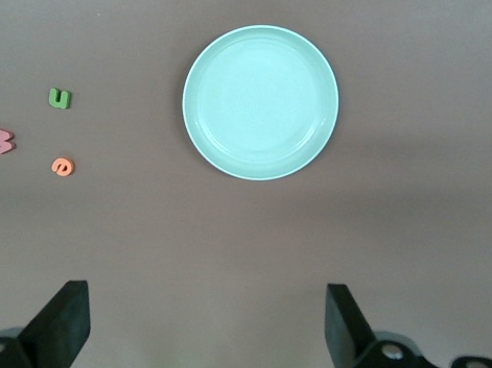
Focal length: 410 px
Query: would the blue plate be more than 0.4 meters across
True or false?
Result: False.
Query: Estimate the camera's range to the blue plate. Give it in m. Just the number.
Result: 0.535
